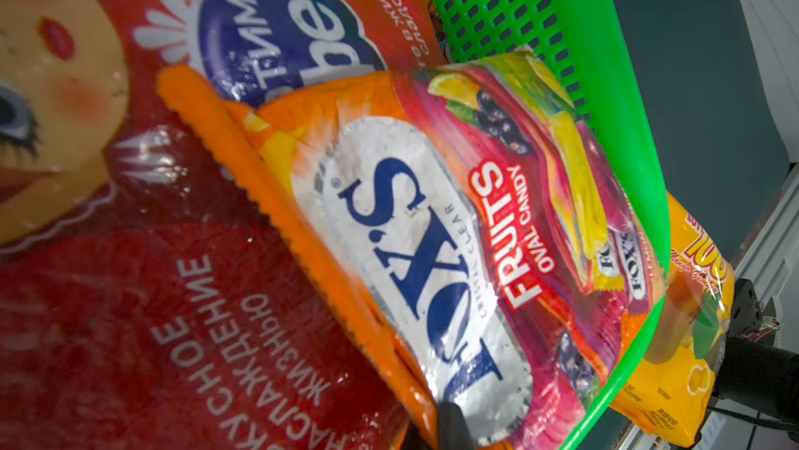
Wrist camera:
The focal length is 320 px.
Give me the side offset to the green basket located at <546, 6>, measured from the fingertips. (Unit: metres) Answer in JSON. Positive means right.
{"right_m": 0.047}

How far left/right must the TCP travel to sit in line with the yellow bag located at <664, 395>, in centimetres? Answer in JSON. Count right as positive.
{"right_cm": 14.4}

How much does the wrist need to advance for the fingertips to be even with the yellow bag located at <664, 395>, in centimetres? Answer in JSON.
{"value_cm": 7.8}

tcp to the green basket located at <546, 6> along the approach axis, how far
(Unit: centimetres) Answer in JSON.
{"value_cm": 10.4}

